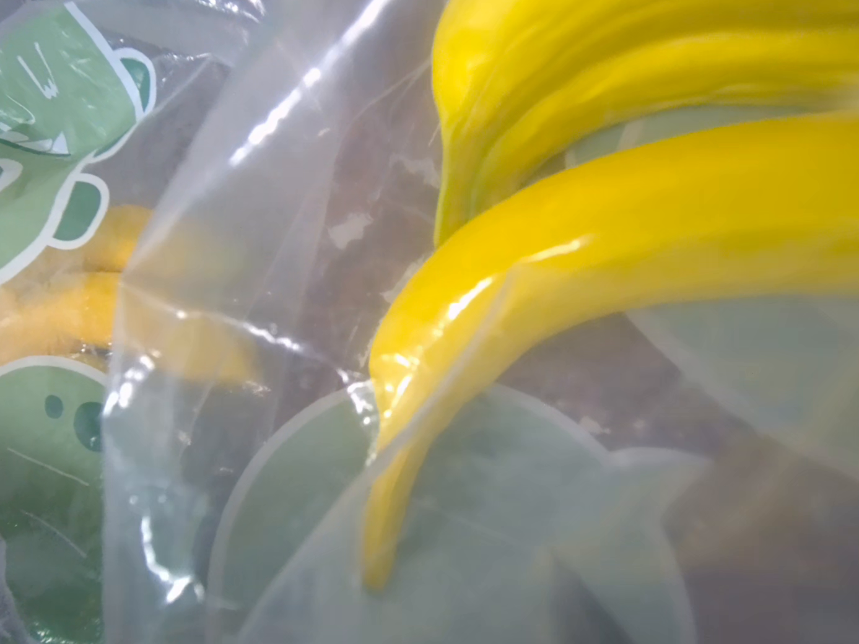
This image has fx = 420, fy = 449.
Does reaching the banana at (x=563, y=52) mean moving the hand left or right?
Pretty sure it's right.
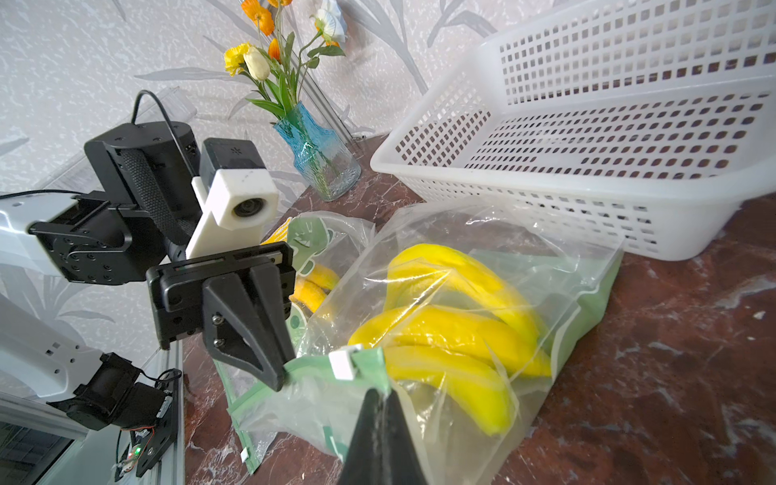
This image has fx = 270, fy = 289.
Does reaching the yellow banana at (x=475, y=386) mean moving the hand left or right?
Pretty sure it's right.
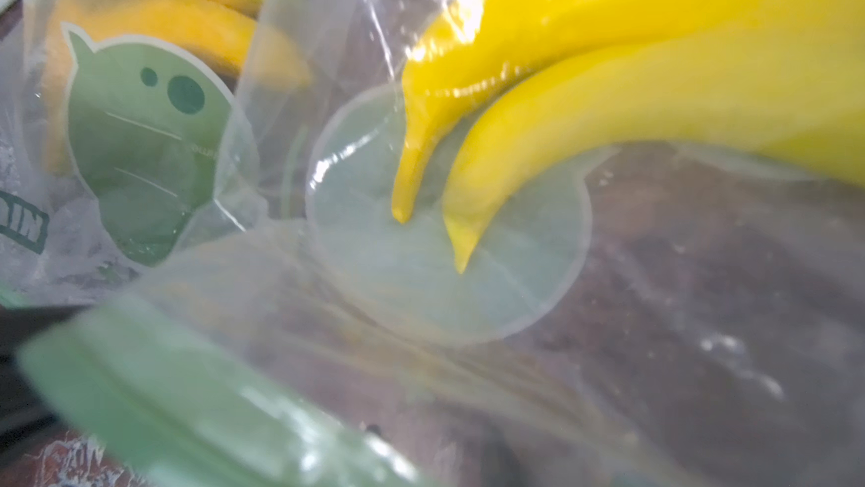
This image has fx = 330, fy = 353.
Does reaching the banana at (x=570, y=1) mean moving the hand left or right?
Pretty sure it's right.
